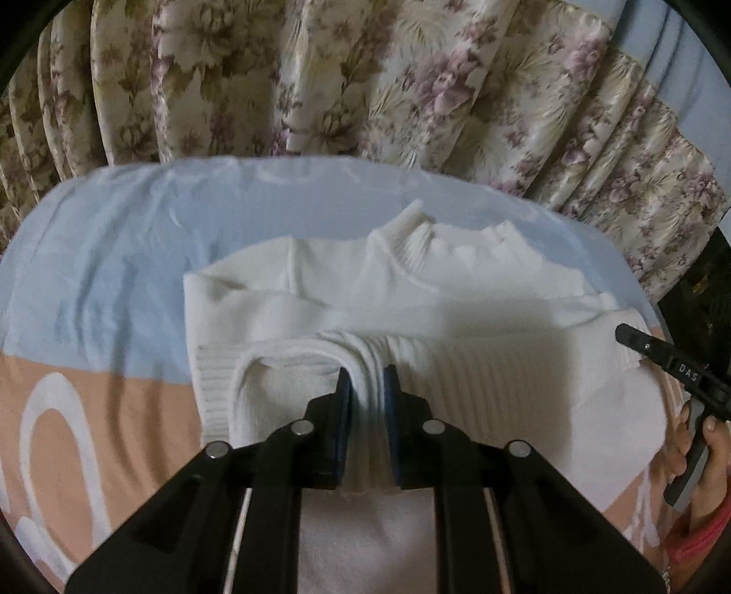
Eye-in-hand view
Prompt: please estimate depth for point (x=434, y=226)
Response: 250 mm.

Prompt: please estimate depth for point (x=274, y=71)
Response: 344 mm.

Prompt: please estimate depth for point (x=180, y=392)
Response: 124 mm.

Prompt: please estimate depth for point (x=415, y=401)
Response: 91 mm.

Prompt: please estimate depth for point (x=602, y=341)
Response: 186 mm.

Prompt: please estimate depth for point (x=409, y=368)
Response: 135 mm.

